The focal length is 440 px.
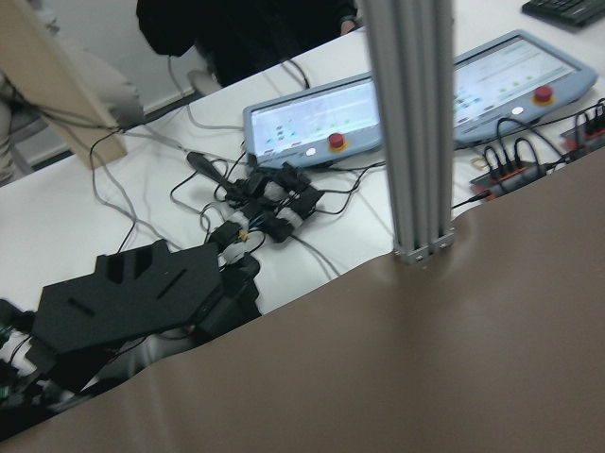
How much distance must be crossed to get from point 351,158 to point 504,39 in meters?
0.42

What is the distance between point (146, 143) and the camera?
3.370ft

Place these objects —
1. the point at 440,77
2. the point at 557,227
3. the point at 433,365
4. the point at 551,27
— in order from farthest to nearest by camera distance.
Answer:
the point at 551,27, the point at 557,227, the point at 433,365, the point at 440,77

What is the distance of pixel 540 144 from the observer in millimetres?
723

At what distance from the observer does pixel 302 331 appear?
50.2 cm

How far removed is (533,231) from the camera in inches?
20.55

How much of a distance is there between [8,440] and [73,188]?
2.016 ft

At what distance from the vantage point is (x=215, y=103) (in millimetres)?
1076

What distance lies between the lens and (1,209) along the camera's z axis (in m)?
0.99

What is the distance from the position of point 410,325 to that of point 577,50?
753 millimetres

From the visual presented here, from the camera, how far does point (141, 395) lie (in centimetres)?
49.3

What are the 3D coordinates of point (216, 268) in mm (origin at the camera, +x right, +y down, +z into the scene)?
(-109, 49, 552)

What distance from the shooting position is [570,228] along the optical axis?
0.51 m

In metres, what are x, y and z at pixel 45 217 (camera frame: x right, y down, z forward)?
(-0.548, -0.025, 0.936)

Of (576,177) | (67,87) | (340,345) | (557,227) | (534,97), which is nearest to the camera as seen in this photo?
(340,345)

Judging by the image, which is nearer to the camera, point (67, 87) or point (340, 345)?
point (340, 345)

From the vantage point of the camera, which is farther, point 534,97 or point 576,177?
point 534,97

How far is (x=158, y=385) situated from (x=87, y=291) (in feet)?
0.55

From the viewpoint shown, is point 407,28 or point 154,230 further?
point 154,230

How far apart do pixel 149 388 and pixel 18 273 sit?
51.7cm

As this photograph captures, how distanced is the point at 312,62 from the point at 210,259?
718 mm

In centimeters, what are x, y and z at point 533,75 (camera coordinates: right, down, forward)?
(43.4, -29.1, 82.5)

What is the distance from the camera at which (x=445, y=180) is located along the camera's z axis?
0.46 meters
